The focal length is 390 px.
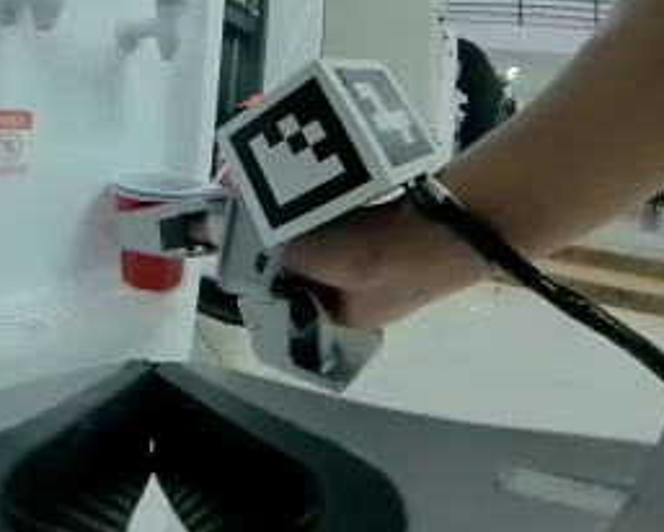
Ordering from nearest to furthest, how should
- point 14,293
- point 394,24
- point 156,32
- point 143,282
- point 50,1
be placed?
point 50,1
point 14,293
point 156,32
point 143,282
point 394,24

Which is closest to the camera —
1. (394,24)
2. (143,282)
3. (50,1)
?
(50,1)

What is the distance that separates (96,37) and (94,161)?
93mm

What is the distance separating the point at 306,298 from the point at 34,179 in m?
0.181

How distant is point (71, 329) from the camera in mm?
207

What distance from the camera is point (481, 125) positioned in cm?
343.6

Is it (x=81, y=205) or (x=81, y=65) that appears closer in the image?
(x=81, y=65)

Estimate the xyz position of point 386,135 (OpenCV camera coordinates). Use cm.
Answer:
(2.2, -4.8, 15.3)

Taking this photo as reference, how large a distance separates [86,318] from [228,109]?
1.529m

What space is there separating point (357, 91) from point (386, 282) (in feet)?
0.280

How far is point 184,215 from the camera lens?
0.211m

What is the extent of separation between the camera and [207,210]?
0.203 meters

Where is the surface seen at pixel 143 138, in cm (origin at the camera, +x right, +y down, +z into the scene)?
(-14.7, -10.3, 28.0)

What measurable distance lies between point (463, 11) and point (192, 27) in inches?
309.44

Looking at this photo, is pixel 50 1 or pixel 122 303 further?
pixel 122 303

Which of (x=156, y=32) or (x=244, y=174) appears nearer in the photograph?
(x=244, y=174)

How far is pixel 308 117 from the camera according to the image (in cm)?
14.5

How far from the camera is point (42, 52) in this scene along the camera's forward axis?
16.8 centimetres

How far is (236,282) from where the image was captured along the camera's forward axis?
0.595 feet

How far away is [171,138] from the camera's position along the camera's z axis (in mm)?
306

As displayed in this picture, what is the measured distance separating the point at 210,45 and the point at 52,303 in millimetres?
256

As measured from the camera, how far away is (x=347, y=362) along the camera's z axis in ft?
0.776

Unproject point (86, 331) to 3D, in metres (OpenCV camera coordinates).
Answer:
(-0.147, 0.049, 0.215)
